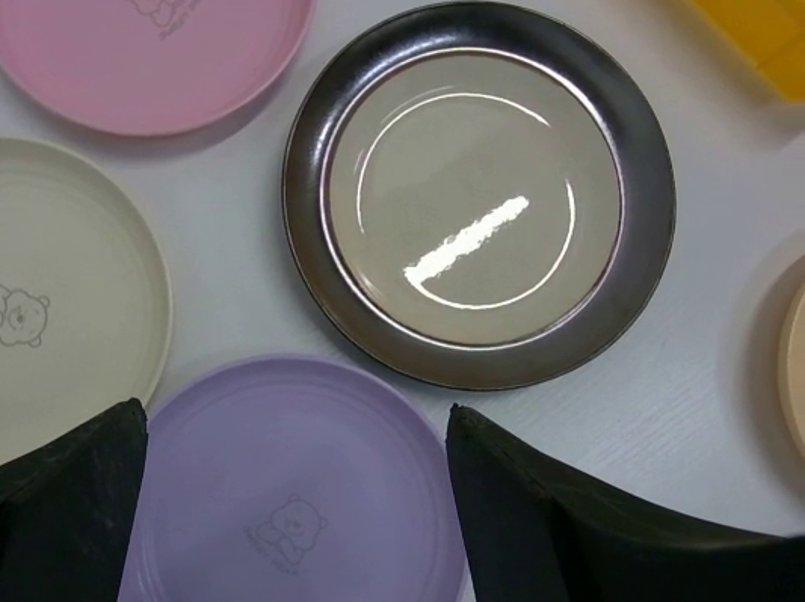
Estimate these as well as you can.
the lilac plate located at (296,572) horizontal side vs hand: left
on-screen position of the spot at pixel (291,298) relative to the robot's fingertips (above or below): above
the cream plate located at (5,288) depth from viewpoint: 339 millimetres
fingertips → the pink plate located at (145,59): 295 millimetres
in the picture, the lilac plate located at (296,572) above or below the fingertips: below
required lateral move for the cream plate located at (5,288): left
